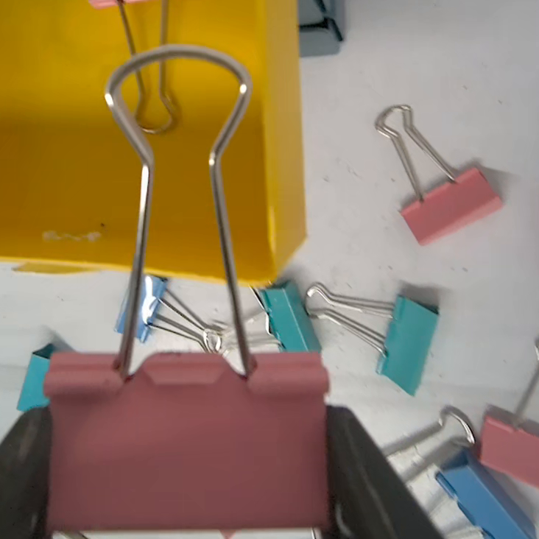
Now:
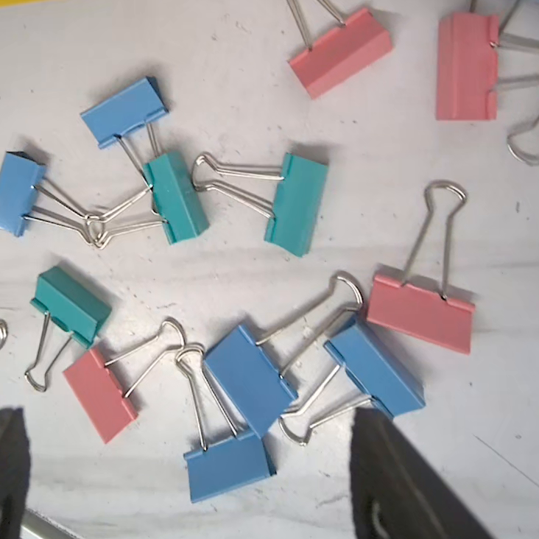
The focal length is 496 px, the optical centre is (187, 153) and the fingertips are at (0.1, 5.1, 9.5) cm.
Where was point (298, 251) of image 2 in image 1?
[410, 388]
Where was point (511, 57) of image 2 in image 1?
out of view
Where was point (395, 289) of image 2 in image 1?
[507, 433]
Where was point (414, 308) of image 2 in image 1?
[526, 452]
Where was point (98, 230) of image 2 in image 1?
[216, 343]
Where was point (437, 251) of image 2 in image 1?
out of view
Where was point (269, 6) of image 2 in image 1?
[380, 155]
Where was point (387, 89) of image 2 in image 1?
[498, 242]
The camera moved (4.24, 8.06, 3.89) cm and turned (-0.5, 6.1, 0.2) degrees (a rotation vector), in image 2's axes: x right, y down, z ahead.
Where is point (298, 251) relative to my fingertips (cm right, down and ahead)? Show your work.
Match in image 1: (410, 388)
Lens distortion: small, but non-square pixels can throw off triangulation
Estimated depth ≈ 27.8 cm
Right of the camera ≈ 6.2 cm
Down from the camera ≈ 5.1 cm
From the fingertips = (right, down, depth) - fingertips = (6.2, 5.1, 27.8) - (0.1, 5.1, 9.5) = (6.1, 0.0, 18.3) cm
Between the fingers? no
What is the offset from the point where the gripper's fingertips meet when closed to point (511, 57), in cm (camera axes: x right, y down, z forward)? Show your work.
Match in image 1: out of view, so can't triangulate
Estimated depth ≈ 25.8 cm
Right of the camera ≈ 16.9 cm
Down from the camera ≈ -4.7 cm
From the fingertips = (right, down, depth) - fingertips = (16.9, -4.7, 25.8) - (0.1, 5.1, 9.5) = (16.8, -9.8, 16.3) cm
Between the fingers? no
